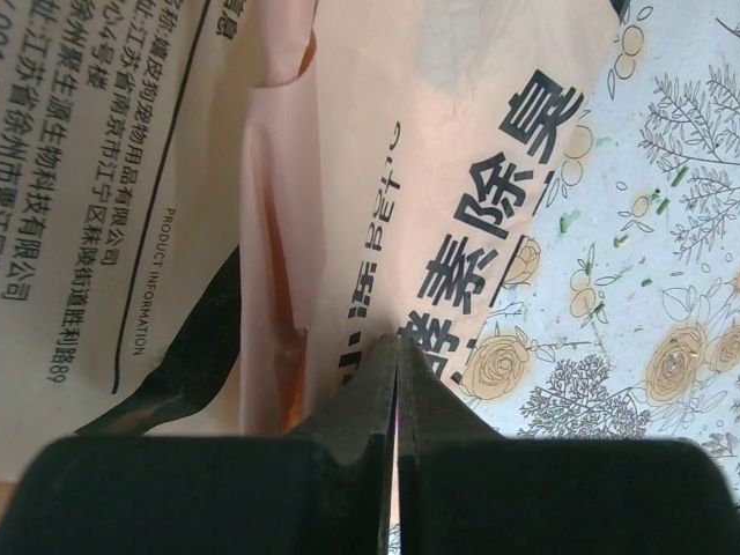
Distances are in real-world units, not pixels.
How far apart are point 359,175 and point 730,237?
0.608ft

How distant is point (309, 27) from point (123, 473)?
0.285 feet

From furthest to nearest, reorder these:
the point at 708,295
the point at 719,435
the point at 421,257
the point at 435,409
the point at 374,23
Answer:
the point at 719,435, the point at 708,295, the point at 421,257, the point at 374,23, the point at 435,409

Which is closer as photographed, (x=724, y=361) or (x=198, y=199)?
(x=198, y=199)

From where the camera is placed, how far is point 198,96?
9.2cm

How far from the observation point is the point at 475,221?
148 millimetres

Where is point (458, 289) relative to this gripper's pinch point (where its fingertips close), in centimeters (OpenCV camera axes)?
(1.9, -1.7, 0.5)

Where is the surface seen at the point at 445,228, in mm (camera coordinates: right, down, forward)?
(22, -14, 144)

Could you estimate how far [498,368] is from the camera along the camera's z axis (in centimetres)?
17.8

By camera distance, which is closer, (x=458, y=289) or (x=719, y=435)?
(x=458, y=289)

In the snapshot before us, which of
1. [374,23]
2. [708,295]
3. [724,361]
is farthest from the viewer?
[724,361]

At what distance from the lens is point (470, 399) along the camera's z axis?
0.178m

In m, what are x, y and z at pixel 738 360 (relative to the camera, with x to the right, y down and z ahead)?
(0.190, 0.043, 0.241)

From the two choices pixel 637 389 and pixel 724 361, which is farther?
pixel 724 361

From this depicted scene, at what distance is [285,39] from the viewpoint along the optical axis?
0.305 ft

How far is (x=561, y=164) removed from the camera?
161 mm

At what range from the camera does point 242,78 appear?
97mm

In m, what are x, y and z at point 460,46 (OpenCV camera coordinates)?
(0.023, -0.057, 0.122)

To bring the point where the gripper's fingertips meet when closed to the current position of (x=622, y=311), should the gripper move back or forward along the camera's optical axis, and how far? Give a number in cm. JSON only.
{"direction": "forward", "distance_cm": 4.6}

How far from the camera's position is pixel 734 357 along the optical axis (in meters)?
0.239

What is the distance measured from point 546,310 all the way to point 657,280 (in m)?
0.059

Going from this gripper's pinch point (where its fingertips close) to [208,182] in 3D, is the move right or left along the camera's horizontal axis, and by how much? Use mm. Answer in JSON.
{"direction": "left", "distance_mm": 41}

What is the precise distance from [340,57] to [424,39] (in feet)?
0.083

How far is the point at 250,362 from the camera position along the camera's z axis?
11.2cm

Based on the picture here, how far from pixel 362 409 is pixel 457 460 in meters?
0.058

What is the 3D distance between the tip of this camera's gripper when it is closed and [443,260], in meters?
0.029

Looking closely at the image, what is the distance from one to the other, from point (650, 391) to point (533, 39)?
6.74 inches
